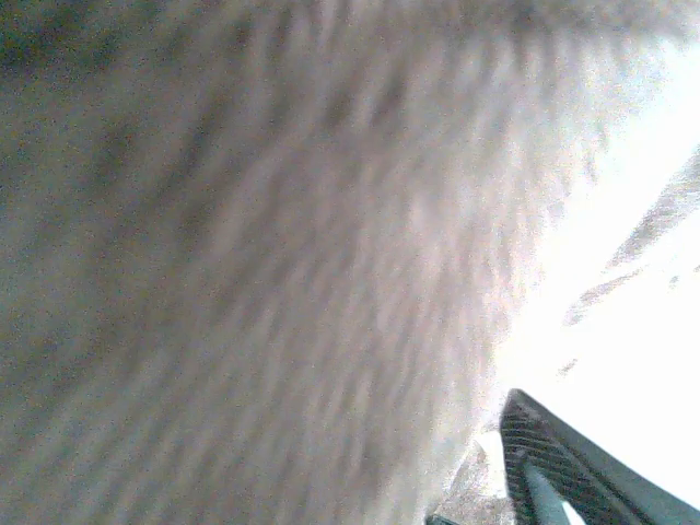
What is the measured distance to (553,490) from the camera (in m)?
0.072

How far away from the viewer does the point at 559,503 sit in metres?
0.079

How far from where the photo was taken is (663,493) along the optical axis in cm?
5.5

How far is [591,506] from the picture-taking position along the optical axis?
0.059 m

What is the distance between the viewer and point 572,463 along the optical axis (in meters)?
0.064

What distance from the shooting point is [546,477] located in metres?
0.072

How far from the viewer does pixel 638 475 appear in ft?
0.189
